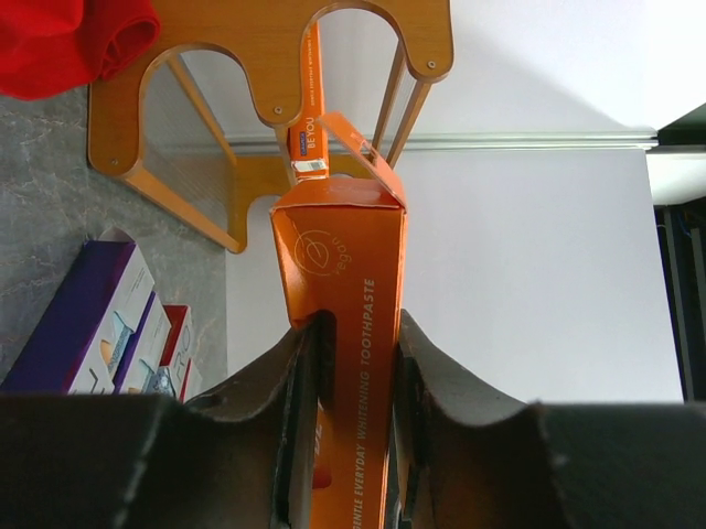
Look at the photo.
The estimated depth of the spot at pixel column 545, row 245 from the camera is 91.9 cm.
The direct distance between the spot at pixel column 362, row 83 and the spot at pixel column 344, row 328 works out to 66.2 cm.
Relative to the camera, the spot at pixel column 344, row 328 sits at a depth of 10.2 cm.
